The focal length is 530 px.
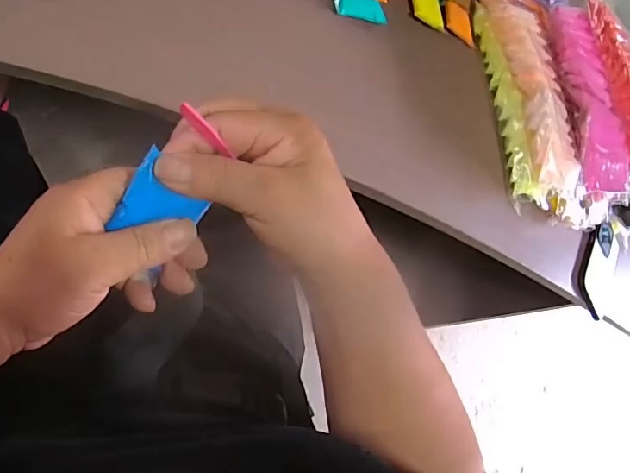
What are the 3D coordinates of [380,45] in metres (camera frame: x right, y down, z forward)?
(0.086, -0.215, 0.580)

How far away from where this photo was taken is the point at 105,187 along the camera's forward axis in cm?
25.6

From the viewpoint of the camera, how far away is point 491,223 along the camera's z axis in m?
0.605

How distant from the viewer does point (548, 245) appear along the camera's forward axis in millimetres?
668

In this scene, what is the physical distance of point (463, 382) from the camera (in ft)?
4.732

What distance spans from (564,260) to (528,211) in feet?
0.336

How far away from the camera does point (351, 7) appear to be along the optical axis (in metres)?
0.552

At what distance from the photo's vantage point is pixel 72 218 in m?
0.237

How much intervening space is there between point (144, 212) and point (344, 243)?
104 millimetres

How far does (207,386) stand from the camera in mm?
291

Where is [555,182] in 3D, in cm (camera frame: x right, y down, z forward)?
(29.7, -7.1, 59.4)

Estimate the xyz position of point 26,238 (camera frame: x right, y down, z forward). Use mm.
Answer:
(-136, -1, 226)

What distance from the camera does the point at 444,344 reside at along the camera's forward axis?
1.418 metres

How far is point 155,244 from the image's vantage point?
0.260 m
